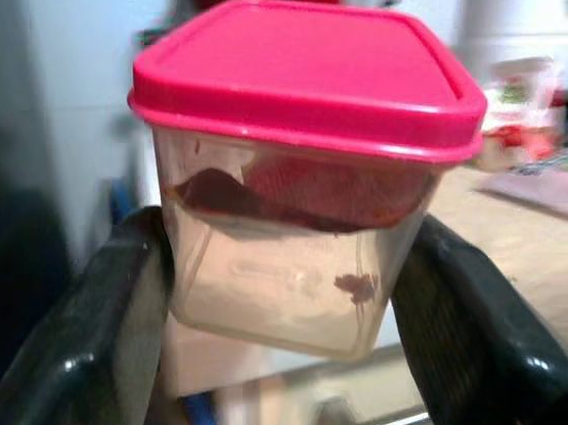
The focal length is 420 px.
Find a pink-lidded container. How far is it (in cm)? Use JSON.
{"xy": [309, 123], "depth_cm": 6.3}
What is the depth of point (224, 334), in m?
0.113
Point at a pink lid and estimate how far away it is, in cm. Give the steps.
Position in the image: (325, 77)
Edge pixels: (140, 55), (482, 95)
Size in pixels = √((482 − 140)² + (95 − 55)²) = 344 px
Physical size ≈ 5.8 cm
Distance = focal length × physical size ÷ size in pixels = 420 × 5.8 ÷ 344 = 7.1 cm
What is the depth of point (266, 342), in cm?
11.1
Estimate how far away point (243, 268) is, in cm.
9.6
